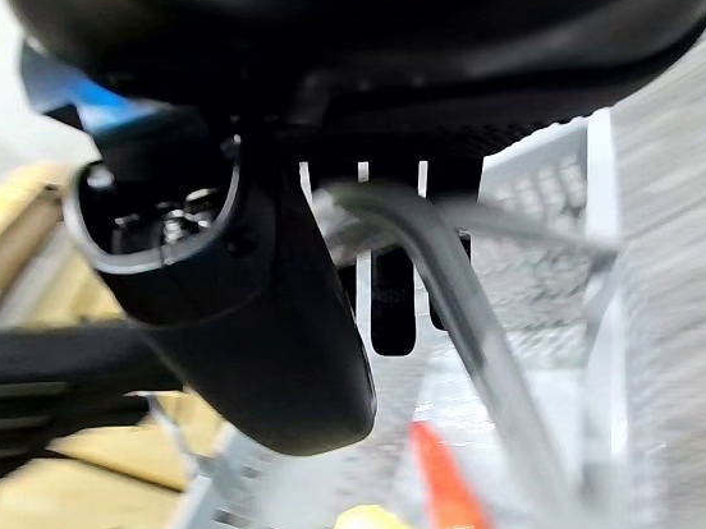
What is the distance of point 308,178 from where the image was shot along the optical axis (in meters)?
0.092

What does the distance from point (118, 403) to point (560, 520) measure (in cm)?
23.0

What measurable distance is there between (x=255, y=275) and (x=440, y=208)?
0.062m

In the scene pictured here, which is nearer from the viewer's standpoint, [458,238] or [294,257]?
[294,257]

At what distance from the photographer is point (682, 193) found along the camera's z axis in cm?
77.5

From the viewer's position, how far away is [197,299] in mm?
55

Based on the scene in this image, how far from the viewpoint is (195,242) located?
0.053 meters

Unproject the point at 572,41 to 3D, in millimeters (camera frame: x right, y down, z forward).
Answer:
(27, -28, 49)

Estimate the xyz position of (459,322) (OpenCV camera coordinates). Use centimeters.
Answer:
(2.9, 1.6, 10.4)

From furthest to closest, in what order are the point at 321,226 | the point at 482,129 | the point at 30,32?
the point at 321,226, the point at 482,129, the point at 30,32

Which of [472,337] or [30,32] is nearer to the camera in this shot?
[30,32]

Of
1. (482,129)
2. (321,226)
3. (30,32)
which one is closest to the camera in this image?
(30,32)

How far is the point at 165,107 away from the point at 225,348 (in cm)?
3.5

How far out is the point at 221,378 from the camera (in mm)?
65

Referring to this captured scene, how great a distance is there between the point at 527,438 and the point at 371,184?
91mm

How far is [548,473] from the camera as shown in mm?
122

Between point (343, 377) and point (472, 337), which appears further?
point (472, 337)

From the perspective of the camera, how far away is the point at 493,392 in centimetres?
10.9

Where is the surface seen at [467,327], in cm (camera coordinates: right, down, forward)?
(3.1, 1.7, 10.5)

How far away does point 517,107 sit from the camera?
0.058m

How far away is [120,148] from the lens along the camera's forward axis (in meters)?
0.052

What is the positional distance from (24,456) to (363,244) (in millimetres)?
234

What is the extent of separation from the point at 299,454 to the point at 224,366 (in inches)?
1.29
